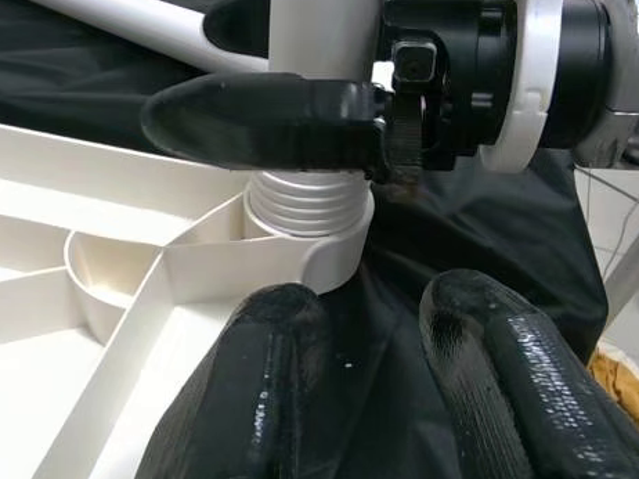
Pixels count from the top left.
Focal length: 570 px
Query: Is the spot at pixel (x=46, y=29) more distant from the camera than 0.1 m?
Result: yes
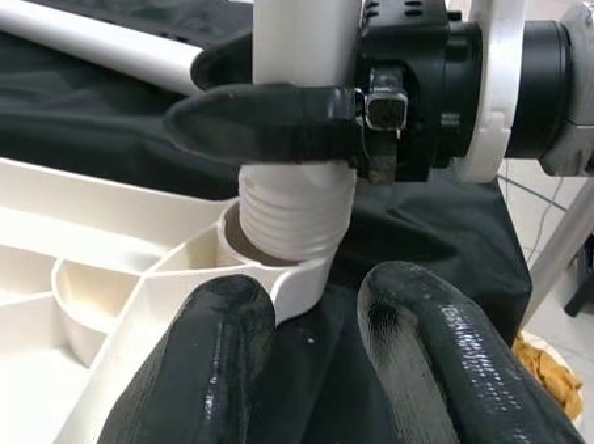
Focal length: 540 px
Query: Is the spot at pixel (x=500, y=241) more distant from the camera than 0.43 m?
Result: no
